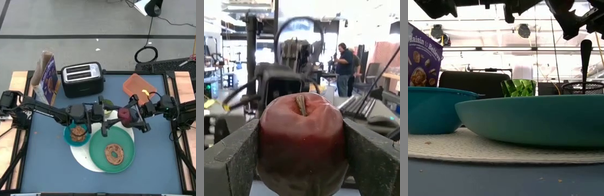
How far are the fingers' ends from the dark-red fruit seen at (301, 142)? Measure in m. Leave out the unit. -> 0.019
